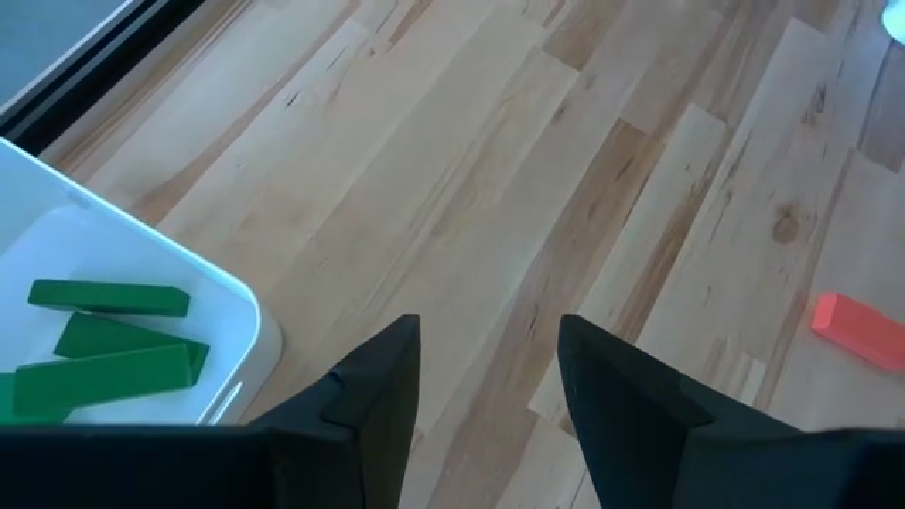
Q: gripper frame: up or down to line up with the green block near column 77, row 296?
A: Down
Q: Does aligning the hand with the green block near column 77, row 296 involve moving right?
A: No
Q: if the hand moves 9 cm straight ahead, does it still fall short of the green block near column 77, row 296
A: Yes
